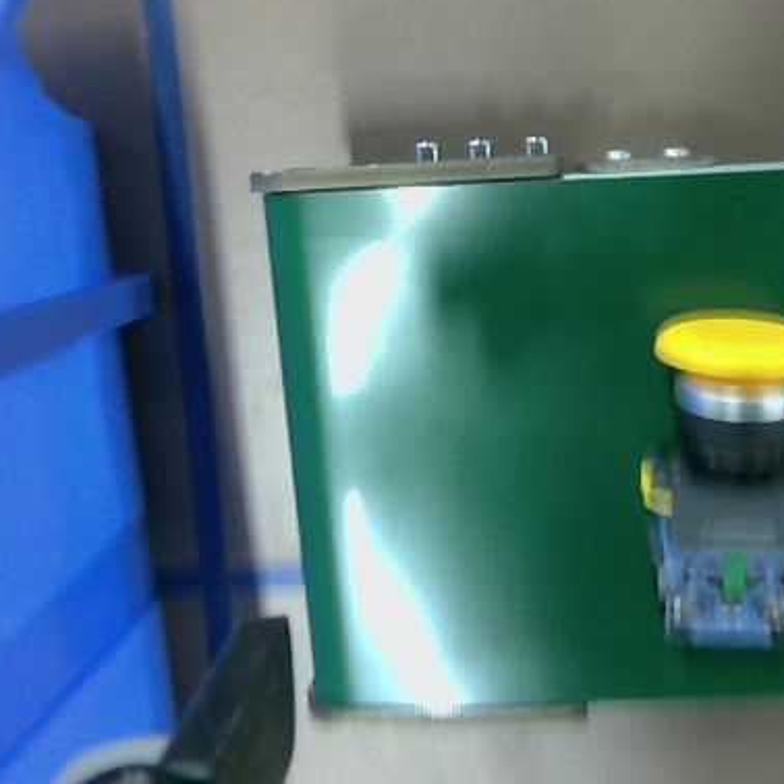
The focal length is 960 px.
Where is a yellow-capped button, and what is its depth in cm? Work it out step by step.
Location: (733, 347)
Edge pixels: (737, 382), (741, 311)
Size in the image = sqrt((741 - 737)^2 + (382 - 311)^2) = 71 px
True size: about 1.9 cm
Depth = focal length * true size / size in the image = 960 * 1.9 / 71 = 25.7 cm
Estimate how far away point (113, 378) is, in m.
0.314
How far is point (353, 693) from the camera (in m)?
0.273
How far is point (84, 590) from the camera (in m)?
0.288
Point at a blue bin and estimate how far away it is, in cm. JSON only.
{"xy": [1, 571], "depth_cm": 24.3}
